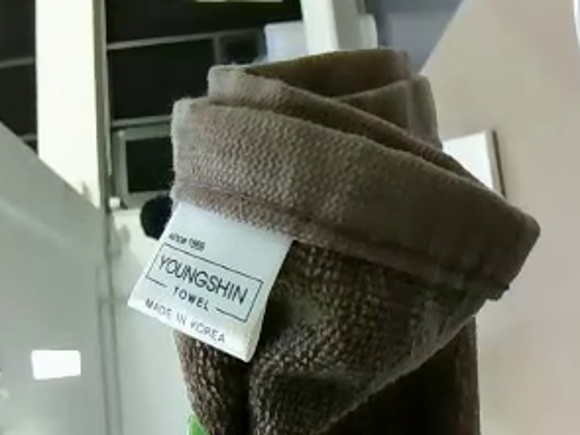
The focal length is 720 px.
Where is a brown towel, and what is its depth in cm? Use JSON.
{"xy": [315, 148], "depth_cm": 11.1}
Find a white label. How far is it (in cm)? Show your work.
Pixel: (207, 280)
Edges: (189, 333), (228, 219)
Apparent size = √((228 − 189)² + (333 − 219)²) = 120 px
True size ≈ 2.0 cm
Depth = focal length × true size ÷ apparent size = 720 × 2.0 ÷ 120 = 12.0 cm
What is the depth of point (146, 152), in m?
5.374
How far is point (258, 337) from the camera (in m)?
0.116
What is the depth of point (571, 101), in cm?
52.2
